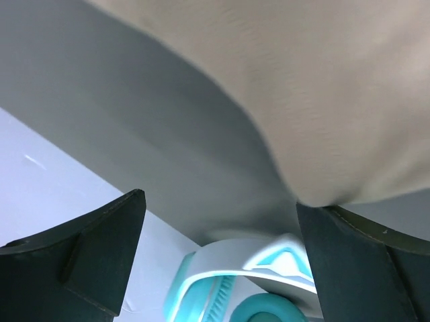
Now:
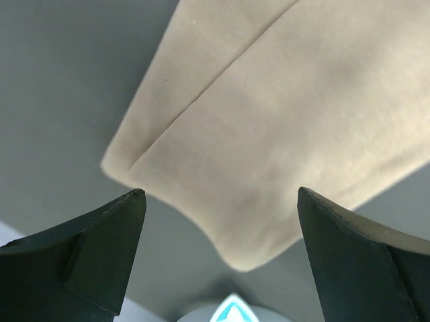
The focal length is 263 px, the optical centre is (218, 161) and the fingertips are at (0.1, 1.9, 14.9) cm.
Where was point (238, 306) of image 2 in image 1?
[294, 252]
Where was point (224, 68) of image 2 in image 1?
out of view
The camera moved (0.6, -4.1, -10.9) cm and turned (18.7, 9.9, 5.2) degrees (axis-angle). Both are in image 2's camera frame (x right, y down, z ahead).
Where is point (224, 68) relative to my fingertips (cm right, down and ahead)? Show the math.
In image 1: out of view, so can't triangulate
Depth ~ 16.3 cm
Right of the camera = (x - centre x) * depth / focal length = (224 - 218) * 16.3 / 263 = 0.4 cm
Down from the camera = (y - centre y) * depth / focal length = (68 - 161) * 16.3 / 263 = -5.8 cm
From the fingertips = (right, down, depth) - fingertips = (0.4, -5.8, 16.3) - (0.1, 1.9, 14.9) = (0.3, -7.7, 1.4) cm
Is that point where the fingertips would close? no
